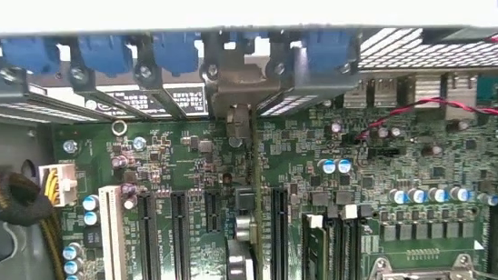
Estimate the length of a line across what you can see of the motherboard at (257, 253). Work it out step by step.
Real span ≈ 27.1 cm
Edges: (67, 272), (489, 231)
Span in pixels = √((489 - 67)² + (272 - 231)²) = 424 px
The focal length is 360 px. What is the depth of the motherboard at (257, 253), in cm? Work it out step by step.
Depth = focal length × real span / span in pixels = 360 × 27.1 / 424 = 23.0 cm
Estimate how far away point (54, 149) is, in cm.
21.5
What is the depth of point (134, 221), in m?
0.221
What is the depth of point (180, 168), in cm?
22.0
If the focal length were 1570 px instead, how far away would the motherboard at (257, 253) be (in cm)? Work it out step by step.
Depth = focal length × real span / span in pixels = 1570 × 27.1 / 424 = 100.3 cm
